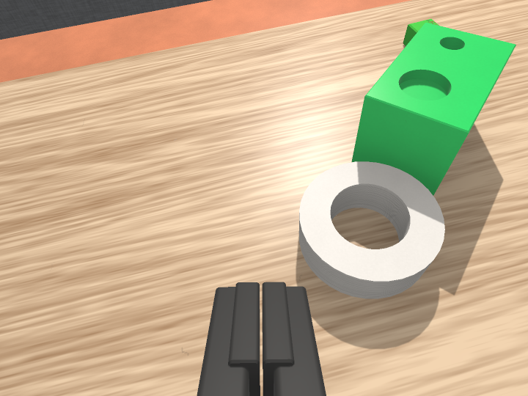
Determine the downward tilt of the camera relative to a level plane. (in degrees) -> 54 degrees
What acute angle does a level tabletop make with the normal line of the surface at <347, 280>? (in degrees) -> 0 degrees
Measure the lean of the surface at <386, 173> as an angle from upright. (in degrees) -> 90 degrees
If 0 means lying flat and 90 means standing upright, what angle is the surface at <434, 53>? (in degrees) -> 0 degrees
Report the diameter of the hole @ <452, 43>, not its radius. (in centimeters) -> 1.1cm
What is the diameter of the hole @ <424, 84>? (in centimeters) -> 2.1cm
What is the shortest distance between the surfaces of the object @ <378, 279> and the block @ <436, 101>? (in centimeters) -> 0.5cm
